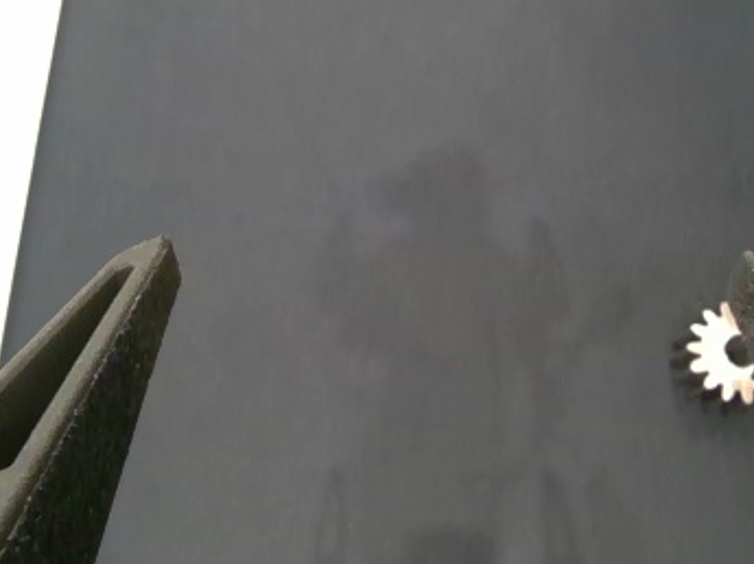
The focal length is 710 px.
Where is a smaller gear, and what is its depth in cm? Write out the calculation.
Location: (724, 374)
Opposite edges: (703, 323), (735, 397)
Apparent size = √((735 - 703)² + (397 - 323)²) = 81 px
Real size ≈ 4.0 cm
Distance from the camera = focal length × real size / apparent size = 710 × 4.0 / 81 = 35.1 cm
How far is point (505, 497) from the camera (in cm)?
35.9
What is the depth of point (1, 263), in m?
0.413
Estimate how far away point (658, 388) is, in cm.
36.8
